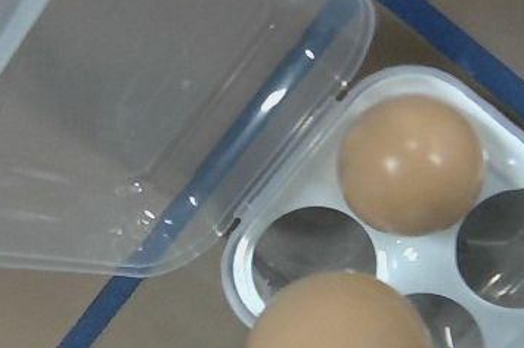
How much is the width of the egg @ column 409, row 164, in m?
=> 0.043 meters
depth of the egg @ column 409, row 164
In m, please.
=> 0.190 meters
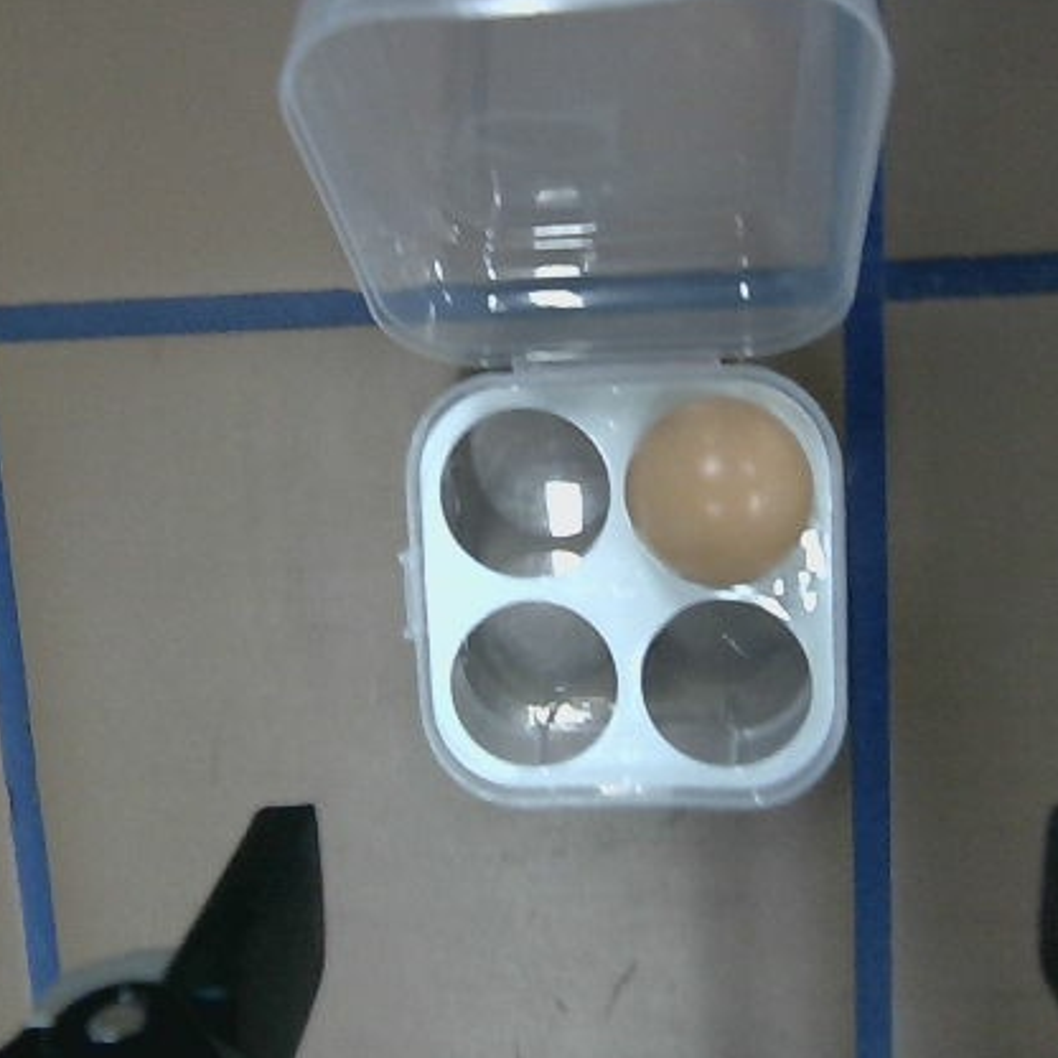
depth of the egg @ column 718, row 479
In m, please.
=> 0.249 meters
